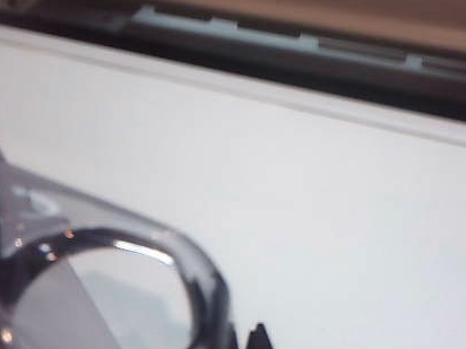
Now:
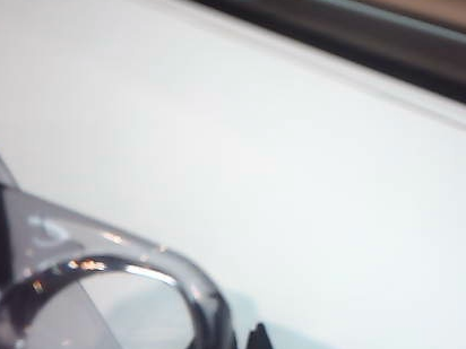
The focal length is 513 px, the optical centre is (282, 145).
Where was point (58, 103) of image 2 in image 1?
out of view
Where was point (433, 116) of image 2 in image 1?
[346, 119]
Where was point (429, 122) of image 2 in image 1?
[343, 125]
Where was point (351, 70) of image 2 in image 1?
[248, 85]
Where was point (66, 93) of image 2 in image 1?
out of view
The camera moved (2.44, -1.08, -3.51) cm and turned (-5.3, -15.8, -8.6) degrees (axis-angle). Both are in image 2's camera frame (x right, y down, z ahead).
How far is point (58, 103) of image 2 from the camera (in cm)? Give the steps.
Match in image 1: out of view, so can't triangulate
Estimated depth ≈ 32.9 cm
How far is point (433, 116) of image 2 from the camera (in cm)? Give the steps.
Match in image 1: (346, 119)
Lens distortion: small
Corrected for the turn = (346, 119) rotated by (5.3, 15.8, 8.6) degrees = (507, 89)
Shift in x = 507 - 433 = 74 px
Pixels from centre = 507 - 282 = 225 px
Depth = (focal length · move right - pixels from centre · move ahead) / shift = (513 · 2.44 - 225 · (-3.51)) / 74 = (1251.72 - (-789.75)) / 74 = 2041.47 / 74 = 27.6 cm
